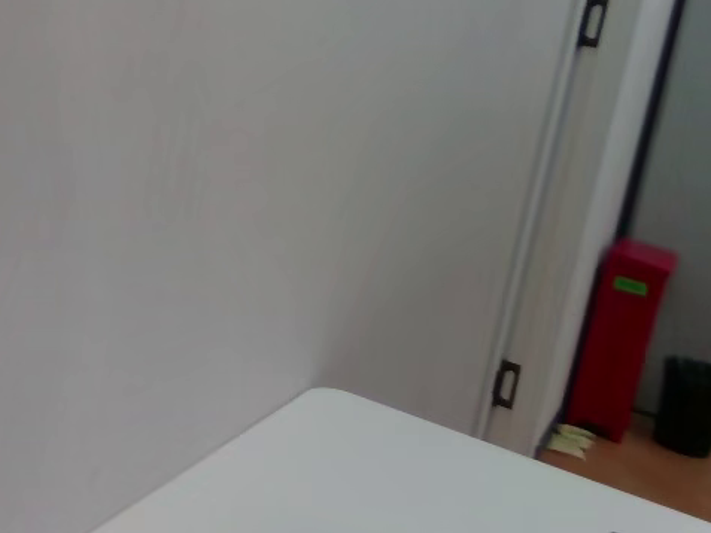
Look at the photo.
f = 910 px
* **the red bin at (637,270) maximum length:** 54.9 cm
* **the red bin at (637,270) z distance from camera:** 250.5 cm
